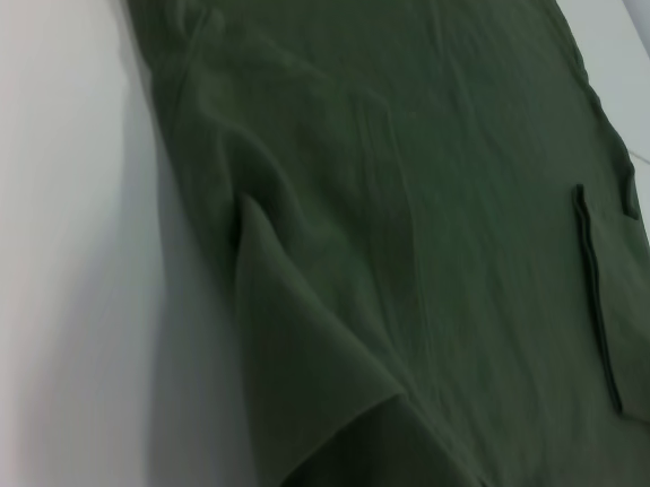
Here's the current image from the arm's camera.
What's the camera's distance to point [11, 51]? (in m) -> I'd say 0.215 m.
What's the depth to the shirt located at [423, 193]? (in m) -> About 0.350 m from the camera.
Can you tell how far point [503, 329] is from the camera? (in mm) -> That's 347 mm.
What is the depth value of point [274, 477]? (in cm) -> Somewhere near 19.8 cm.
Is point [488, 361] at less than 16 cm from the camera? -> no
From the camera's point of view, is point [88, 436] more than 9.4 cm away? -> yes
